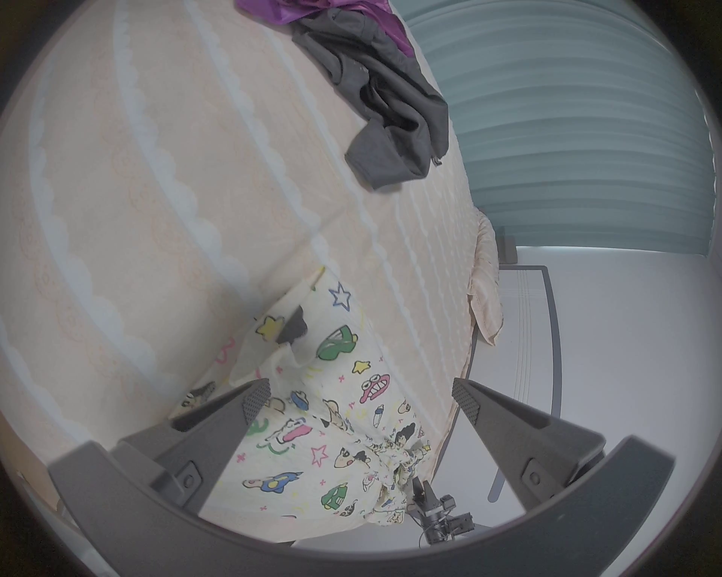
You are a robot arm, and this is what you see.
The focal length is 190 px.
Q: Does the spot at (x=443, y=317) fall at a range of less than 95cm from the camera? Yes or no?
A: Yes.
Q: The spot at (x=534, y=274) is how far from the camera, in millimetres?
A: 987mm.
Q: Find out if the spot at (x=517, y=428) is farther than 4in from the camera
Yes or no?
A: No.
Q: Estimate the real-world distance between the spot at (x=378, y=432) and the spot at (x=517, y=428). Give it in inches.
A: 10.6in.
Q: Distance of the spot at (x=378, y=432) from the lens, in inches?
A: 9.9in.
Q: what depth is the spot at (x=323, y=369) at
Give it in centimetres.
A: 17.7cm.
